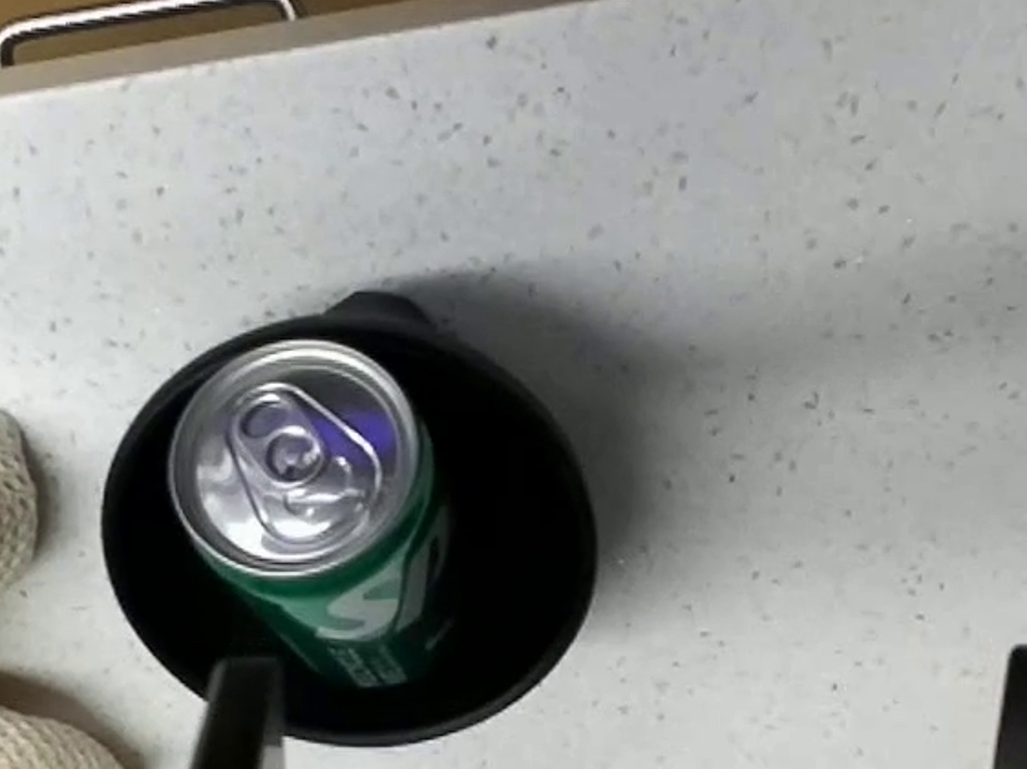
- Give me the depth of the black bowl. Measure in inches.
- About 13.9 inches
- In the real world, how wide is the black bowl, in inches?
- About 4.6 inches
- In this picture, how far from the camera is the can, in inches?
- About 11.3 inches
